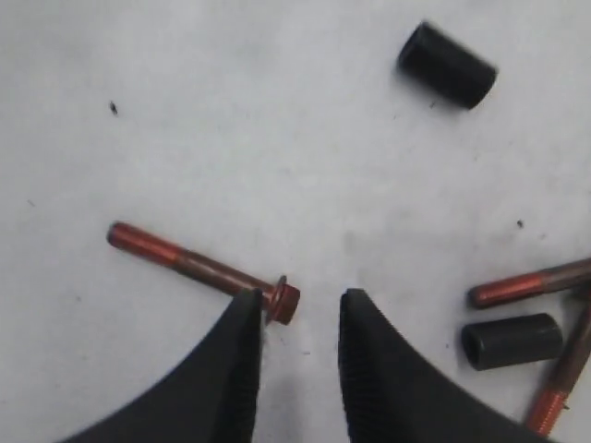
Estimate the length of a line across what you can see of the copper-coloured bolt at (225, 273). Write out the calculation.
Physical size ≈ 7.7 cm
Edges: (115, 221), (295, 307)
Size in pixels = sqrt((295 - 115)^2 + (307 - 221)^2) = 199 px
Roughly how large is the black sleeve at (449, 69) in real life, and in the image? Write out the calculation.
Physical size ≈ 3.5 cm
Edges: (406, 41), (486, 94)
Size in pixels = sqrt((486 - 406)^2 + (94 - 41)^2) = 96 px
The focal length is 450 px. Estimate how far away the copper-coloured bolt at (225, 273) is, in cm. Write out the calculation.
Distance = focal length * physical size / size in pixels = 450 * 7.7 / 199 = 17.4 cm
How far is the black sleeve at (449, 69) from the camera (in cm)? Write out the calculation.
Distance = focal length * physical size / size in pixels = 450 * 3.5 / 96 = 16.4 cm
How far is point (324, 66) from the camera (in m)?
0.177
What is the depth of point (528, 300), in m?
0.195
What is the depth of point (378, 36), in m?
0.178
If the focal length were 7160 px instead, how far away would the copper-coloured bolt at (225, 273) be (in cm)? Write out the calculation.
Distance = focal length * physical size / size in pixels = 7160 * 7.7 / 199 = 277.0 cm
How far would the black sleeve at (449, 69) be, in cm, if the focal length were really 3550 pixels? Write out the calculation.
Distance = focal length * physical size / size in pixels = 3550 * 3.5 / 96 = 129.4 cm
